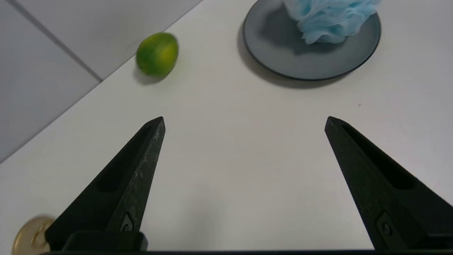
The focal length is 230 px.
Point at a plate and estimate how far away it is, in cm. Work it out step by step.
Position in the image: (283, 53)
Endpoints: (241, 33), (374, 51)
Size in pixels = √((374 - 241)² + (51 - 33)²) = 134 px
Real size ≈ 22.0 cm
Distance from the camera = focal length · real size / size in pixels = 230 · 22.0 / 134 = 37.8 cm
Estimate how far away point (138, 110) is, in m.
0.409
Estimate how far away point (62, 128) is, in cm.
42.2
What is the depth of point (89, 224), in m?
0.064
